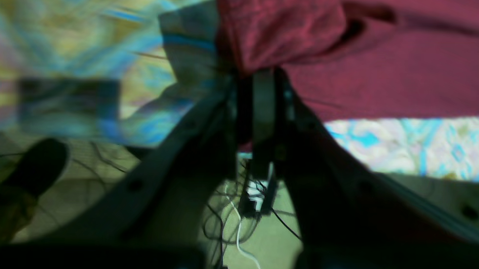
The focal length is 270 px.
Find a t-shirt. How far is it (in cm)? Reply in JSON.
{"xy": [281, 6], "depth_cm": 13.5}
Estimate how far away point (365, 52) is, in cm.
17.5
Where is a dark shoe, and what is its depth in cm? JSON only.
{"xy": [37, 167], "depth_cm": 75.0}
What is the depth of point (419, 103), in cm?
19.9
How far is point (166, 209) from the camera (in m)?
0.064
